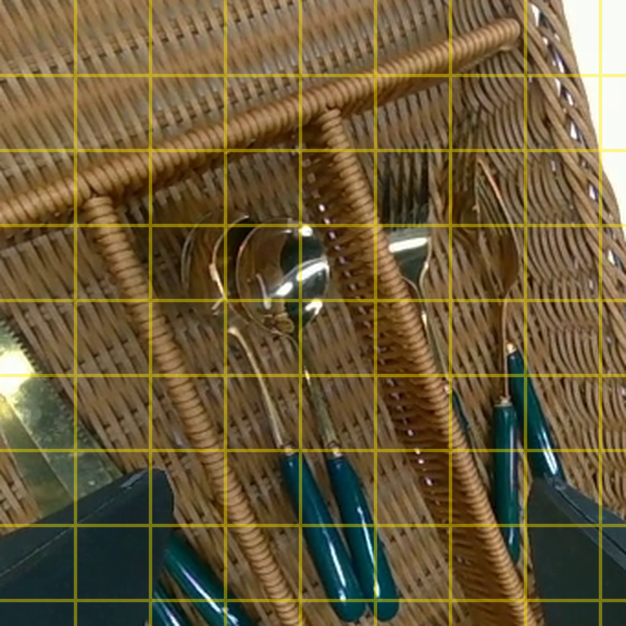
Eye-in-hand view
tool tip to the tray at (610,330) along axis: 15 centimeters
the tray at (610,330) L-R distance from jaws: 11 centimeters right
